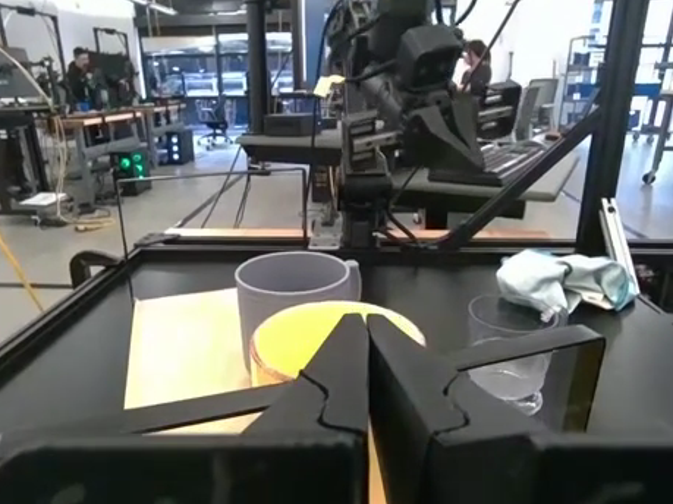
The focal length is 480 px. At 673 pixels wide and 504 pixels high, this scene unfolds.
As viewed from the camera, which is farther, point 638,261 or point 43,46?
point 43,46

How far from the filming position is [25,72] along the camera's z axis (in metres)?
3.752

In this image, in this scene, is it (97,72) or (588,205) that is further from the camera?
(97,72)

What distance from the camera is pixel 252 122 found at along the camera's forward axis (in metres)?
1.275

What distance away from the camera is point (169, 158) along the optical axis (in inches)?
210.03

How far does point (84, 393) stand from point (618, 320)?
1.928 ft

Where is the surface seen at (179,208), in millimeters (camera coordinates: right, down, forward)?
(-1409, -387, 4213)

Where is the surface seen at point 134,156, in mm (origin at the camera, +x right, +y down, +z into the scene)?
(-2041, -967, 4712)

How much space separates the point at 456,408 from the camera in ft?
0.210

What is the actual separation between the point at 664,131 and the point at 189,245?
191.12 inches

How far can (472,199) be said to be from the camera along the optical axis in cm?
97.0

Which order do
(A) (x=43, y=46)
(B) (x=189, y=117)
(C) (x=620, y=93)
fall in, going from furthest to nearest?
(B) (x=189, y=117)
(A) (x=43, y=46)
(C) (x=620, y=93)

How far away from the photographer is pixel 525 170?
73.3 centimetres

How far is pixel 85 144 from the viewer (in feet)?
14.065

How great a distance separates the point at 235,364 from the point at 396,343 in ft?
1.127

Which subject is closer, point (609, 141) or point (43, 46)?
point (609, 141)

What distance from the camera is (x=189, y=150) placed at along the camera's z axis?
207.32 inches

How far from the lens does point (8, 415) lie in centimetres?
40.8

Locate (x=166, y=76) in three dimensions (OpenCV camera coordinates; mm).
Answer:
(-1843, -1895, 5073)

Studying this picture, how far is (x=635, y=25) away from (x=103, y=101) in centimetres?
477.7

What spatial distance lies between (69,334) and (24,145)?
4217 mm

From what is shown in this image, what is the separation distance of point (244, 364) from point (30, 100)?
452.9 centimetres

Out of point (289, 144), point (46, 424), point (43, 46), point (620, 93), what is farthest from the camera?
point (43, 46)
